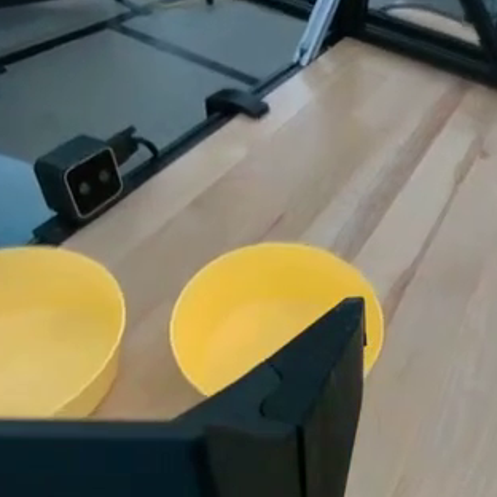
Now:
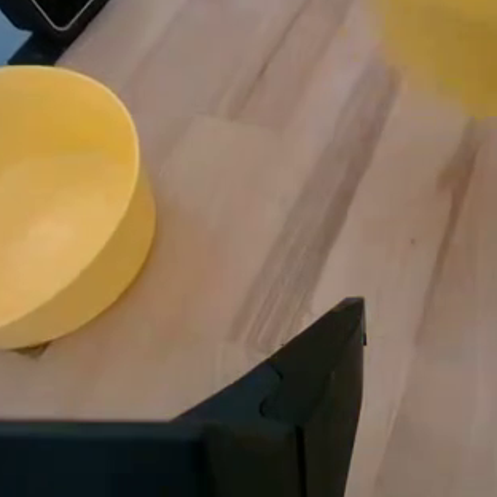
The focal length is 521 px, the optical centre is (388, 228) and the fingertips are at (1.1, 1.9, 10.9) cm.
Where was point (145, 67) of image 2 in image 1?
[135, 255]
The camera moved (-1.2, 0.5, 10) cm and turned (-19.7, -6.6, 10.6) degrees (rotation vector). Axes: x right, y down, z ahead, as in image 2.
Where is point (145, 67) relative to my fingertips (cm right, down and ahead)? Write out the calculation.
In image 1: (135, 255)
Lens distortion: small
With the camera's turn undone = (135, 255) rotated by (19.7, 6.6, -10.6) degrees = (193, 116)
Disparity in y = 116 - 67 = 49 px
Pixels from centre = 116 - 228 = -112 px
Depth = (focal length * move down - pixels from centre * move ahead) / disparity = (521 * 0.5 - (-112) * 10) / 49 = (260.5 - (-1120)) / 49 = 1380.5 / 49 = 28.2 cm
Right of the camera: about -13.3 cm
Down from the camera: about -8.8 cm
From the fingertips = (right, down, depth) - fingertips = (-13.3, -8.8, 28.2) - (1.1, 1.9, 10.9) = (-14.4, -10.7, 17.3) cm
Between the fingers? no
